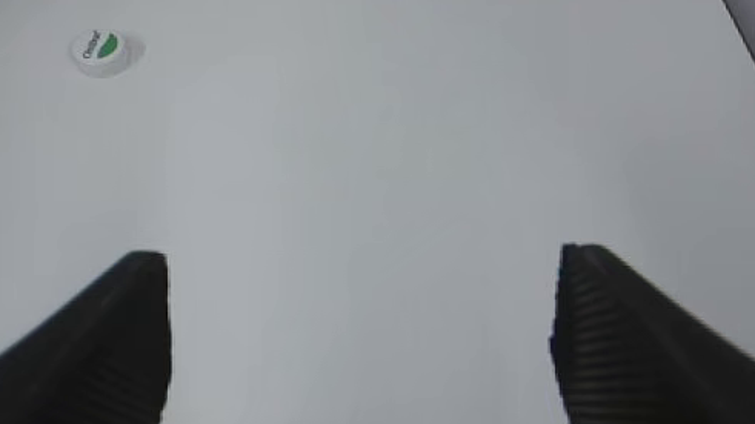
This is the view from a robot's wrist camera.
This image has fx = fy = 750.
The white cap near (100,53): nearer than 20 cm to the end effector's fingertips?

no

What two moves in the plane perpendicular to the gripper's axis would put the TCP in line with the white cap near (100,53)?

15.0 cm to the left / 5.9 cm down

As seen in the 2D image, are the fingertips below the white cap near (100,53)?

yes

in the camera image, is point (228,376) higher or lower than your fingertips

lower

